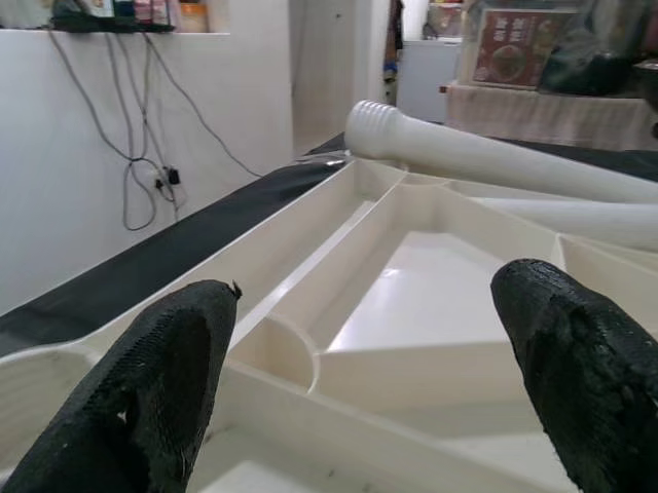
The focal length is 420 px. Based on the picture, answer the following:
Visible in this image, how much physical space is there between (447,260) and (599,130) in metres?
0.998

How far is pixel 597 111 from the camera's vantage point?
1.004 m

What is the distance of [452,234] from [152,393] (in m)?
0.254

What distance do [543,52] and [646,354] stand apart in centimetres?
122.0

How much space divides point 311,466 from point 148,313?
4.71 inches

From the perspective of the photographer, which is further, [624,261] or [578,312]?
[624,261]

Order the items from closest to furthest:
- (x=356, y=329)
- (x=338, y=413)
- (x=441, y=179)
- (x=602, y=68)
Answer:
(x=338, y=413) → (x=356, y=329) → (x=441, y=179) → (x=602, y=68)

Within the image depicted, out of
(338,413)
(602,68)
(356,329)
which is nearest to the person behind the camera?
(338,413)

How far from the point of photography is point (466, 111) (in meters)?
1.132

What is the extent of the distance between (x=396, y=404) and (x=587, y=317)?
118mm

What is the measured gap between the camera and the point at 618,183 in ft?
0.932

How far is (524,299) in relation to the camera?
86 millimetres

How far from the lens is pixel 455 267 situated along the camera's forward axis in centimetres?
27.0

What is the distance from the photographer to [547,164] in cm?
30.1

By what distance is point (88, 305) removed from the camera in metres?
0.246

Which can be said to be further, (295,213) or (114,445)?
(295,213)

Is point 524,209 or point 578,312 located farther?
point 524,209

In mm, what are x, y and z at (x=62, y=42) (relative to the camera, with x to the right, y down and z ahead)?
(-765, -582, 1156)

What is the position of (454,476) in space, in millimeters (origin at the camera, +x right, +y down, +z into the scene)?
(38, 70, 124)

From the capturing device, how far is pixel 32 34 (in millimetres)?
1088

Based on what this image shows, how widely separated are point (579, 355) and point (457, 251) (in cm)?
22.0

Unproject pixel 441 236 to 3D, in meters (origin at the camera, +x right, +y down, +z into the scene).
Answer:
(0.080, -0.006, 0.294)

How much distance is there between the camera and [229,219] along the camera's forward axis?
1.143 feet
